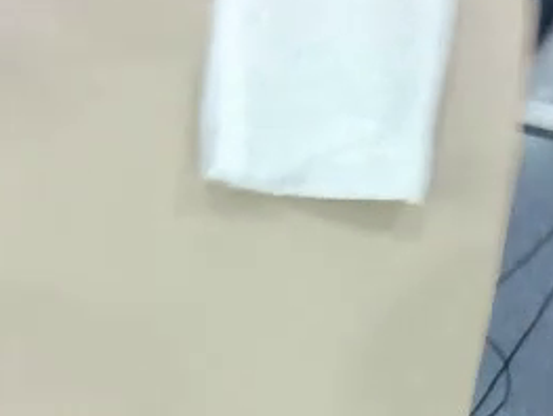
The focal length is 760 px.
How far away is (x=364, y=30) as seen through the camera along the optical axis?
0.577 metres

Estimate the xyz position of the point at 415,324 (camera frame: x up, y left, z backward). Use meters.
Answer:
(-0.086, -0.103, -0.558)

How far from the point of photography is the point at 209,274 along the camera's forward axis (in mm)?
559

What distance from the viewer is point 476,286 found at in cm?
56.5

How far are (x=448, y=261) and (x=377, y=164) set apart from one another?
9.3 cm

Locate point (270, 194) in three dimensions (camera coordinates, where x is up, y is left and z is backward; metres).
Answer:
(0.010, 0.005, -0.573)

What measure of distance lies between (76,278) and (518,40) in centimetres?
40.2

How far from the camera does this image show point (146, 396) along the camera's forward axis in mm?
541

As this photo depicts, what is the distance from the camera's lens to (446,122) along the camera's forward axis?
58.9 cm

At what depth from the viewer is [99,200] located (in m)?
0.567

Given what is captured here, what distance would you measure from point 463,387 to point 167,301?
0.756 ft

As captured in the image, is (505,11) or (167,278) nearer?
(167,278)

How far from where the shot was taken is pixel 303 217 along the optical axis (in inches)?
22.45

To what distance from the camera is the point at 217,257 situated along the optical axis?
0.562m

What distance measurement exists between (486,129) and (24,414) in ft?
1.376

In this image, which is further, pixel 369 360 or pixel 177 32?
pixel 177 32

